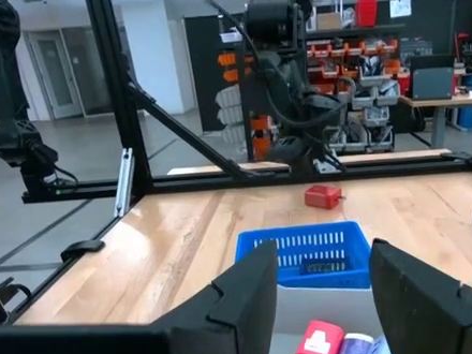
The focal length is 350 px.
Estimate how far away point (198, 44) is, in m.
4.060
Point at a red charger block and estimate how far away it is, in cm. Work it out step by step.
Position in the image: (324, 336)
Edges: (303, 337), (338, 351)
Apparent span = sqrt((338 - 303)^2 + (351 - 337)^2) = 38 px
Actual span ≈ 3.1 cm
Depth = focal length * actual span / apparent span = 350 * 3.1 / 38 = 28.6 cm
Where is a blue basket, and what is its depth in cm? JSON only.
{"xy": [320, 245], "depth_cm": 44.2}
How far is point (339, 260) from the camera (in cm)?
43.7
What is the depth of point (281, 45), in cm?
48.8
